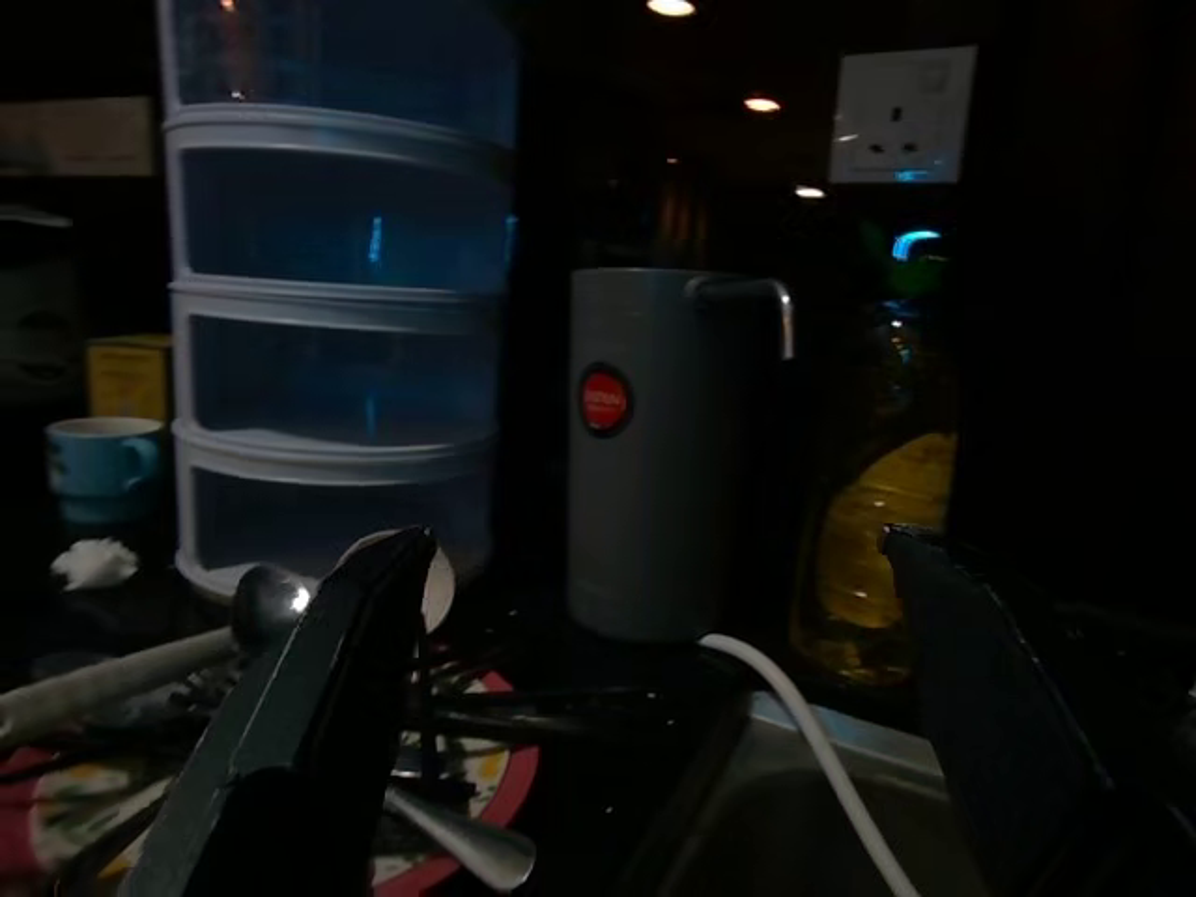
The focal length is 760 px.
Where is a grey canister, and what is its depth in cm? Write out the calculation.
Location: (645, 451)
Edge pixels: (674, 642), (683, 272)
Apparent size = sqrt((683 - 674)**2 + (642 - 272)**2) = 370 px
True size ~ 23.8 cm
Distance = focal length * true size / apparent size = 760 * 23.8 / 370 = 48.9 cm
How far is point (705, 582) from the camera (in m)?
0.496
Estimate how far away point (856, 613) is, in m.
0.491
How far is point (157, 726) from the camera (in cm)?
32.5
